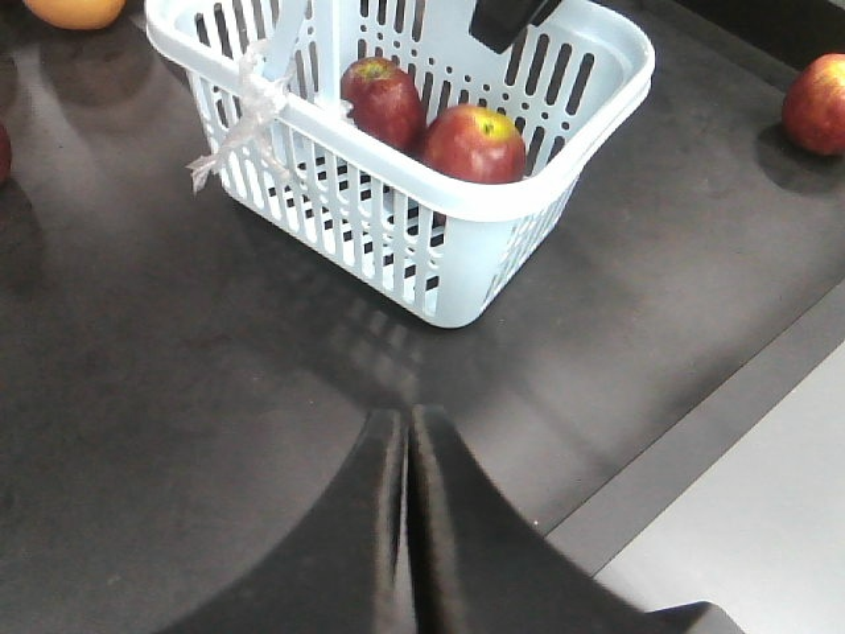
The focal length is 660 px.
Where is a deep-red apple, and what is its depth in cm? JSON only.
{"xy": [813, 105], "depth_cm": 53.0}
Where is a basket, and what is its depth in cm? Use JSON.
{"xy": [446, 258], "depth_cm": 36.5}
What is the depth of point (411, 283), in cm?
42.1
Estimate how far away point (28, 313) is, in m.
0.428
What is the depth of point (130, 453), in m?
0.376
